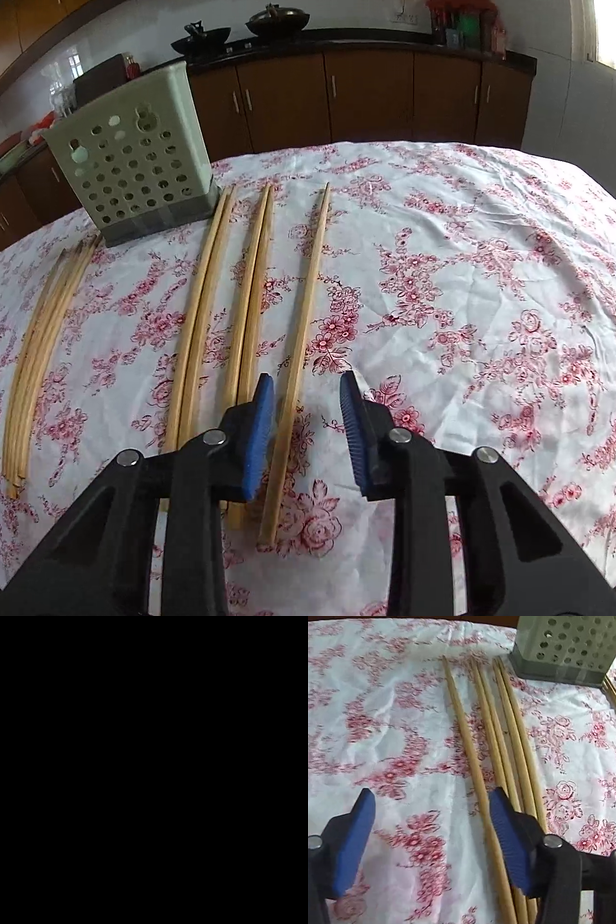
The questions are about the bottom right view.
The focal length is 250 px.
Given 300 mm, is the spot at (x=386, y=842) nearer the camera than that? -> Yes.
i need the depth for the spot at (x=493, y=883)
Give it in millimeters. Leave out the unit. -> 142
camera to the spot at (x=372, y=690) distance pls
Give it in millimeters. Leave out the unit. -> 223
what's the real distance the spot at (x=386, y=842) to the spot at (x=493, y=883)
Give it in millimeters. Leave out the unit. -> 70
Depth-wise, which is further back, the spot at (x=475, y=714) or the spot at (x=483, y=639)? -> spot at (x=483, y=639)
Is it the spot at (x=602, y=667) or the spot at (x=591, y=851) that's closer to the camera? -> spot at (x=591, y=851)
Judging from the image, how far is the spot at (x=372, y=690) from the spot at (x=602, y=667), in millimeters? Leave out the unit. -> 273
